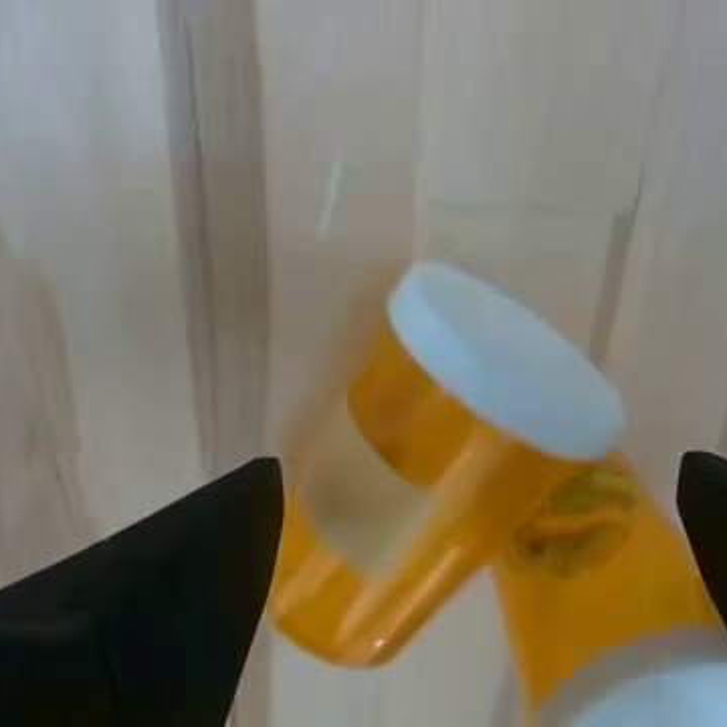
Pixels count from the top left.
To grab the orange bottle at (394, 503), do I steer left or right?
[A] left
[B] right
A
